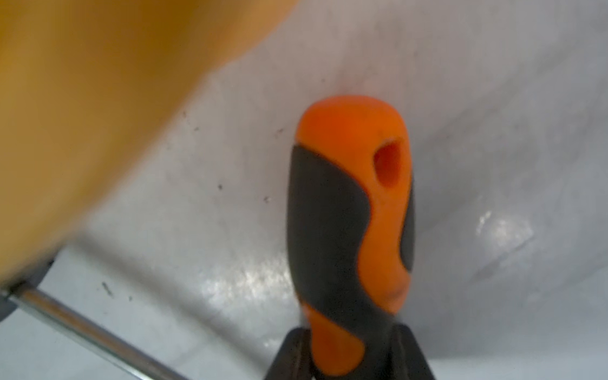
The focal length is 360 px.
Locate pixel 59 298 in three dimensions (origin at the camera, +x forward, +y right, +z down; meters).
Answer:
(0.119, -0.068, 0.028)

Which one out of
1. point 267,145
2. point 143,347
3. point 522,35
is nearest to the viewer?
point 522,35

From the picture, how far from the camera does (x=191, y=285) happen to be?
10.6 centimetres

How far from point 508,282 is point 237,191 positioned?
0.227ft

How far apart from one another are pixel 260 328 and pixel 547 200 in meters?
0.079

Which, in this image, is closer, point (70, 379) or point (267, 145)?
point (267, 145)

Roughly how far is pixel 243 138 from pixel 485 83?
5.5cm

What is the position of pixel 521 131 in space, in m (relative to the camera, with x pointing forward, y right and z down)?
(0.072, 0.047, -0.012)

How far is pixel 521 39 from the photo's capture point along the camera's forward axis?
0.065 m

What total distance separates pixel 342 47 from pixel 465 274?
0.191ft

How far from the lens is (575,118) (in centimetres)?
6.8

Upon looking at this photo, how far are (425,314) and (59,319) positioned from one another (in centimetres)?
10.3

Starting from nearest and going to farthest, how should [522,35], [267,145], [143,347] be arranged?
[522,35]
[267,145]
[143,347]

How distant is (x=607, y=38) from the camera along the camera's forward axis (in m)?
0.062

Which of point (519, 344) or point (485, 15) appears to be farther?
point (519, 344)

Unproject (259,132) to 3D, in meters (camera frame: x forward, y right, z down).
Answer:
(0.086, -0.010, -0.013)

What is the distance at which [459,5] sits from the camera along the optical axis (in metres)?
0.066

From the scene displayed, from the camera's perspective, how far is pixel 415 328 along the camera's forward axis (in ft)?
0.315

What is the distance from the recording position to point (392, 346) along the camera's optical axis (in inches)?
3.49

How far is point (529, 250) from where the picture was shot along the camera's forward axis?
8.1 cm

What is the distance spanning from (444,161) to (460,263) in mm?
25

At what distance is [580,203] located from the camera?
0.075m

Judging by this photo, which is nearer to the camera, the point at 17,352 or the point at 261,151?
the point at 261,151
